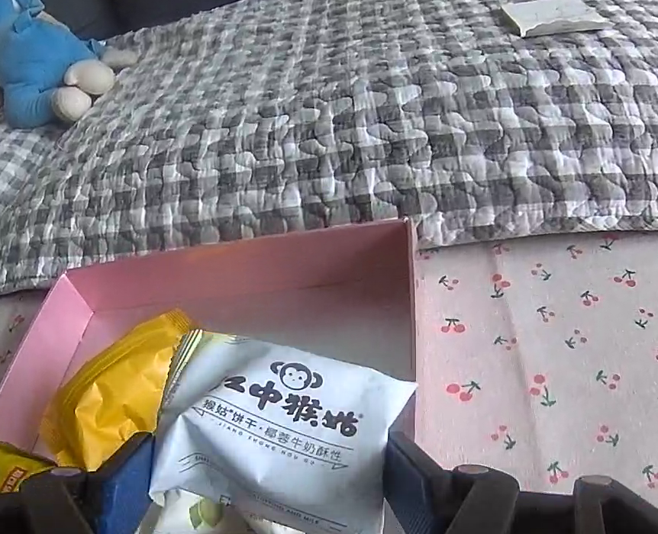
the white monkey-logo biscuit packet near x=282, y=437 range from camera	13.2 cm.
the cherry-print tablecloth near x=617, y=376 range from camera	27.0 cm.
the pink box near x=243, y=269 range from camera	36.5 cm.
point x=170, y=281 range from camera	37.9 cm.
point x=389, y=444 range from camera	13.1 cm.
point x=465, y=202 range from camera	35.1 cm.
point x=566, y=270 to point x=514, y=451 depth separation	7.7 cm.
which nearer point x=553, y=421 or point x=11, y=132	Point x=553, y=421.
